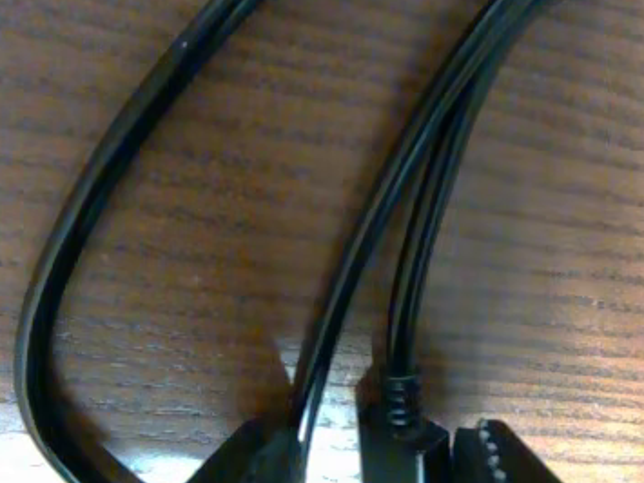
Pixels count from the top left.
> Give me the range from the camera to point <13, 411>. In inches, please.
It's roughly 3.5 in from the lens.
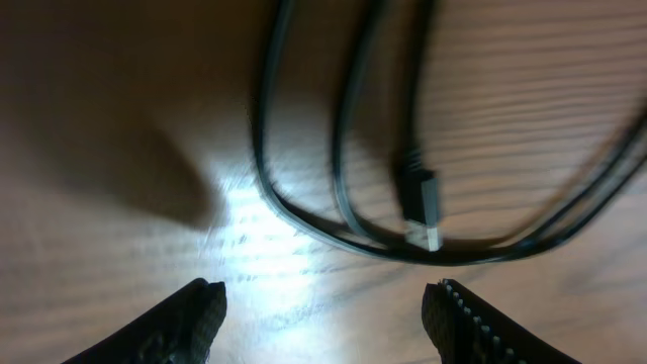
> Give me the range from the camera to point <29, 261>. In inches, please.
It's roughly 4.0 in from the lens.
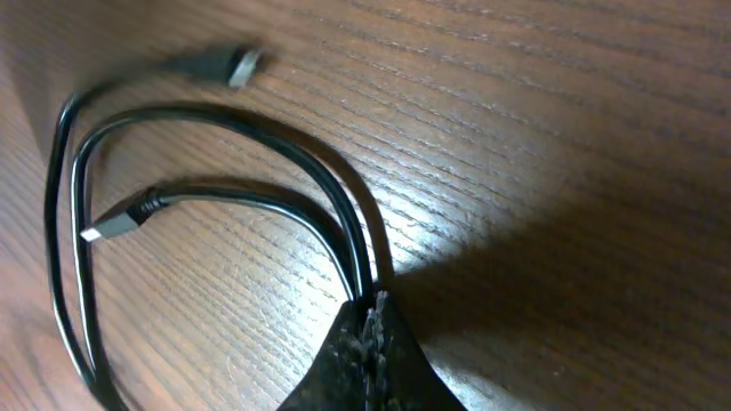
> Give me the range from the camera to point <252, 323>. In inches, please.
It's roughly 4.7 in from the lens.
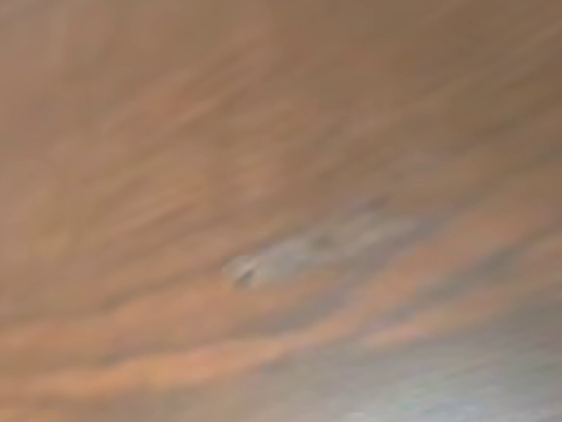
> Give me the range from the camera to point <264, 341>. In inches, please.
It's roughly 13.1 in from the lens.
